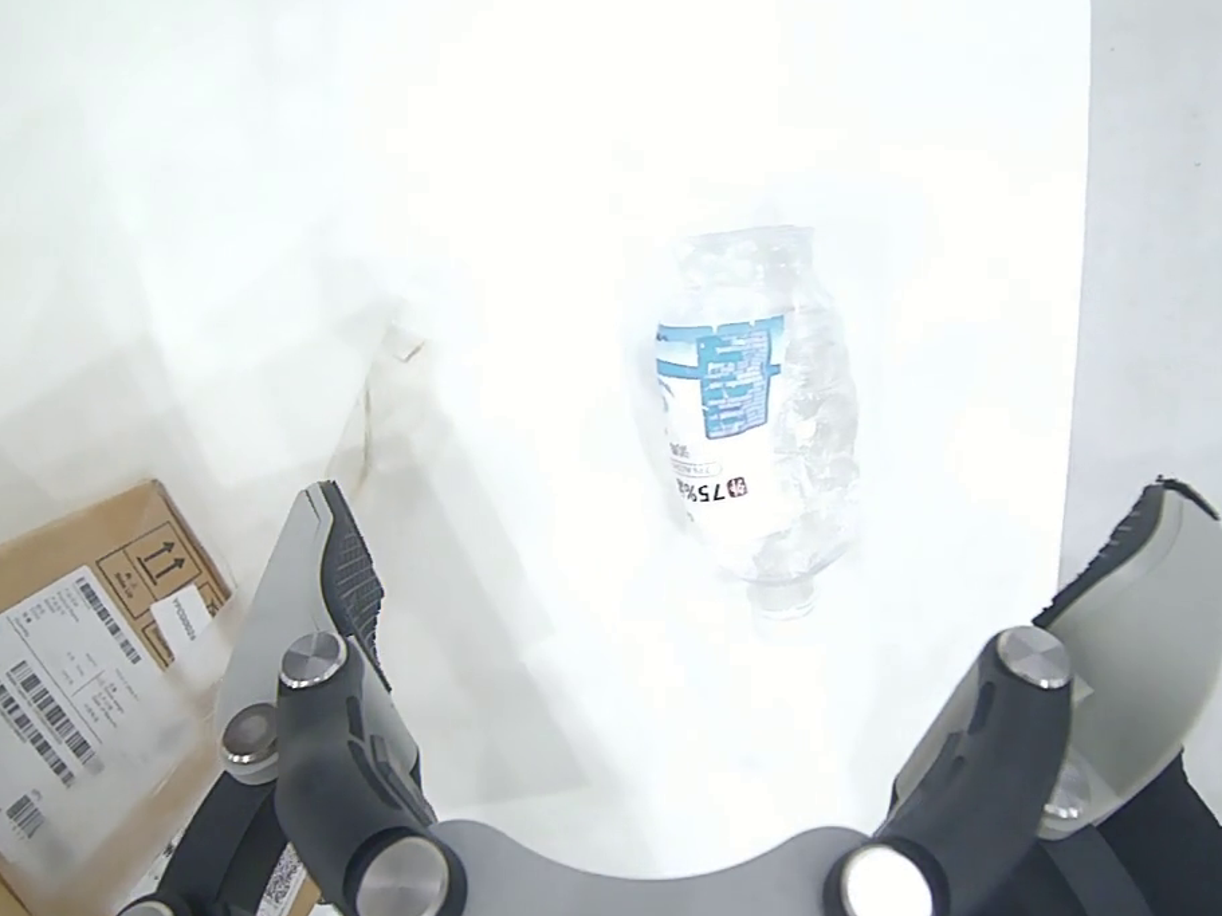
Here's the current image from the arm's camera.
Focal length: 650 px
Operator: Assuming x increases rightward, does the box near column 71, row 651 have a smaller x-coordinate than the image's centre pixel?
Robot: yes
Operator: With pixel columns counted from the left edge, is the centre column minus the box near column 71, row 651's column positive or negative?
Robot: positive
